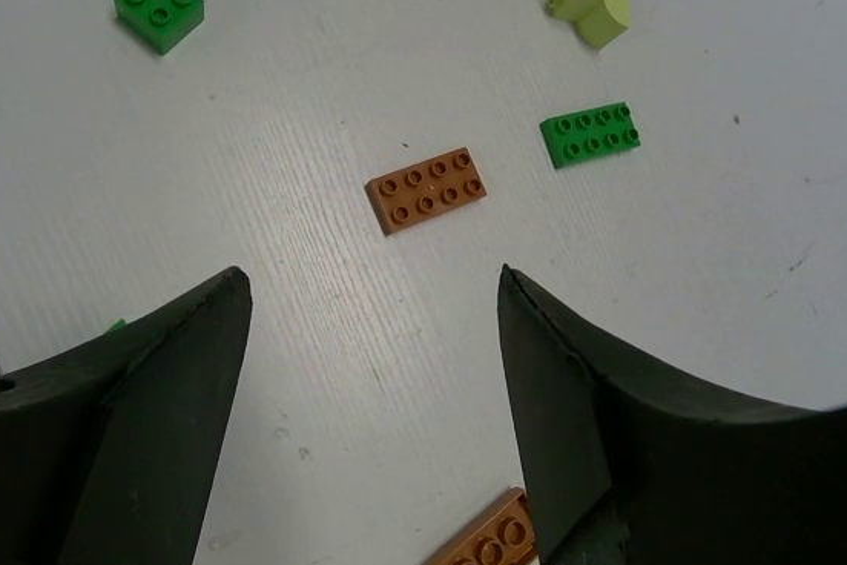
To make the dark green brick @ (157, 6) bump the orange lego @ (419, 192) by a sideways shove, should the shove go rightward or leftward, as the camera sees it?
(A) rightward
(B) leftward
(A)

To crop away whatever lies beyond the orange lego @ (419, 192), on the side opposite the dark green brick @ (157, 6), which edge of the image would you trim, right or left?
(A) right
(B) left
(A)

